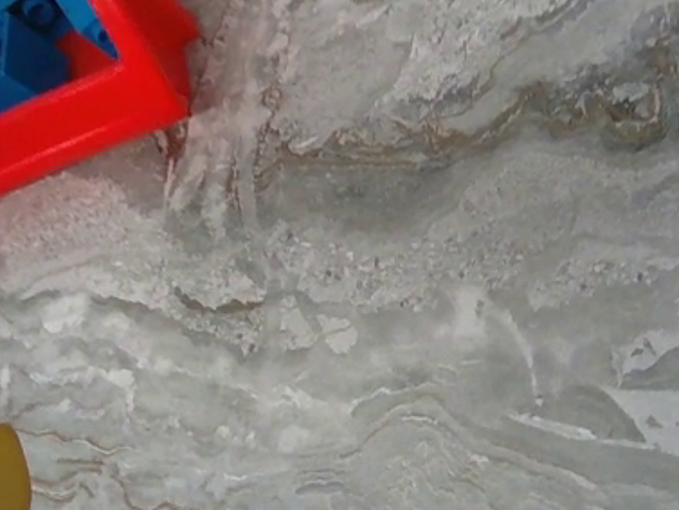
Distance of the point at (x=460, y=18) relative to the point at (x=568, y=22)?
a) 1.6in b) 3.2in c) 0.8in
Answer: a) 1.6in
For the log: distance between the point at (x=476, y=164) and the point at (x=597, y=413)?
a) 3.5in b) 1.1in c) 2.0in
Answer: a) 3.5in
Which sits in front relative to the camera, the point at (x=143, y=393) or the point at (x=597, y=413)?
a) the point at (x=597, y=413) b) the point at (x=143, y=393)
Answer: a) the point at (x=597, y=413)
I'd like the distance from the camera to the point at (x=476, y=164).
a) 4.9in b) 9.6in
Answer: b) 9.6in
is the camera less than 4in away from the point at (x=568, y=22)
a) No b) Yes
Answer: a) No
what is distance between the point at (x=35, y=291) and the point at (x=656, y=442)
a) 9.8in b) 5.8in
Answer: a) 9.8in
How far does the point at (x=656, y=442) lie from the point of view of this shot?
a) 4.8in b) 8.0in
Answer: b) 8.0in
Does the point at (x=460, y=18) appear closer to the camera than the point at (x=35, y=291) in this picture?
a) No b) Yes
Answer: b) Yes
